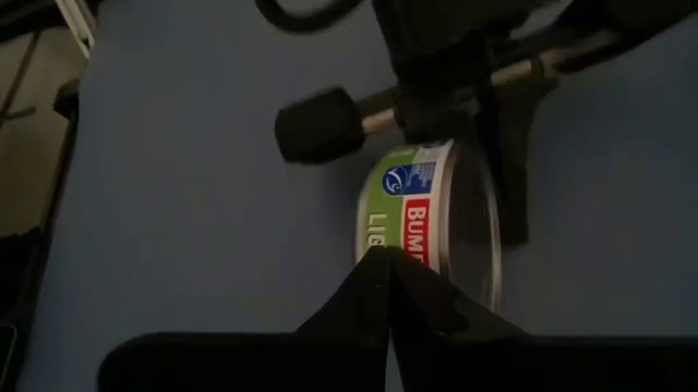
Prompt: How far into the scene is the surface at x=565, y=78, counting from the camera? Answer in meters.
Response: 0.220

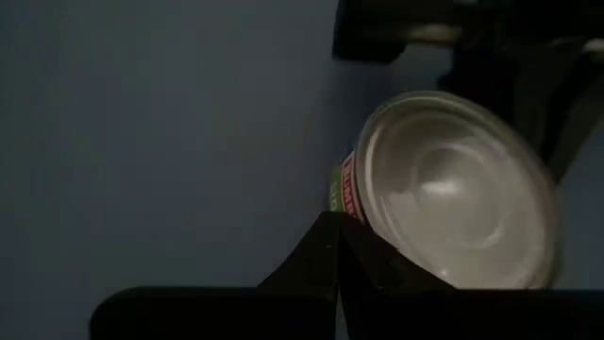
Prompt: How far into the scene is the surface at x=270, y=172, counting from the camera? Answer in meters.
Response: 0.149

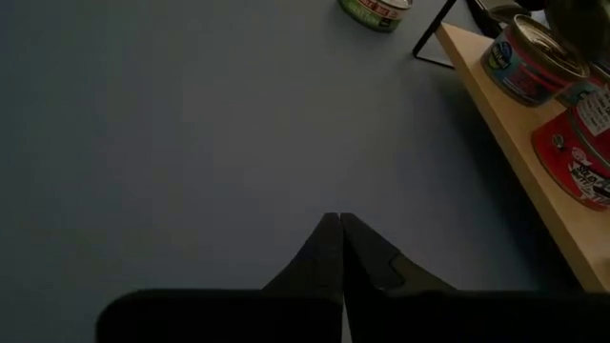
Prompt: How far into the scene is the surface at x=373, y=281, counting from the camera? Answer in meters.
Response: 0.064

